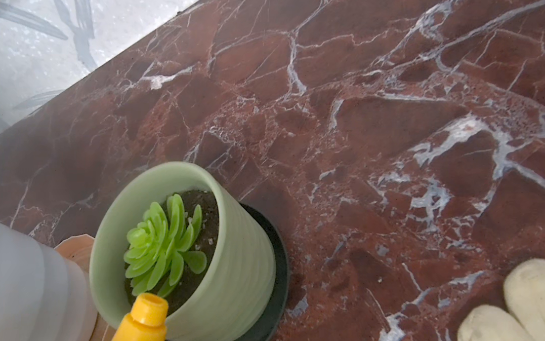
The spot at (76, 124) is at a depth of 469 mm.
Looking through the camera, the spot at (347, 259) is about 251 mm away.
From the lens, the spot at (30, 183) is about 455 mm away.
The spot at (3, 336) is at a depth of 217 mm.
